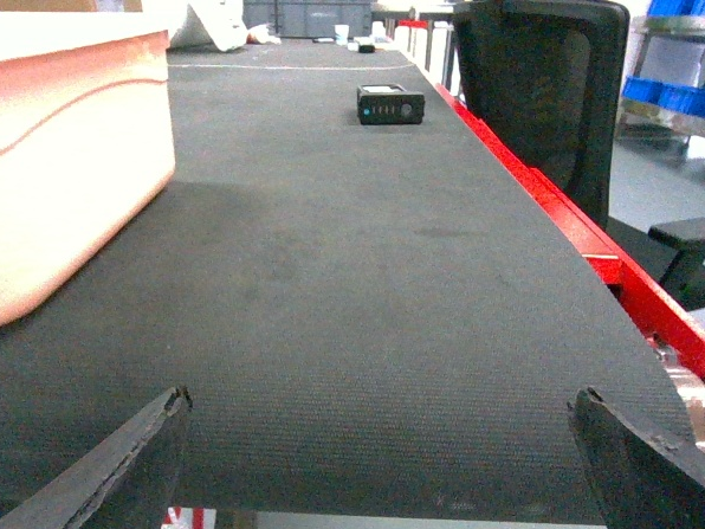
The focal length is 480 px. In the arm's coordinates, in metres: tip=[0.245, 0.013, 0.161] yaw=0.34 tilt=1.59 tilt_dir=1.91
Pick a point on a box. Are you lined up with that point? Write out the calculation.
Box: pixel (44, 155)
Spot straight below the gripper: below the image
Error right in the image ≈ -0.170 m
Error up in the image ≈ 0.180 m
Image right, in the arm's axes = (cos(yaw), sin(yaw)) = (cos(0.34), sin(0.34)) = (0.943, 0.333)
Image up, in the arm's axes = (-sin(yaw), cos(yaw)) = (-0.333, 0.943)
Move = error right · image right + error up · image up = -0.170 · (0.943, 0.333) + 0.180 · (-0.333, 0.943) = (-0.220, 0.113) m
Goal = tip + move = (0.245, 0.013) + (-0.220, 0.113) = (0.025, 0.126) m
Length of the move = √((-0.220)² + 0.113²) = 0.247 m
Lined up (within 0.02 m)? 0.247 ≥ 0.02, so no
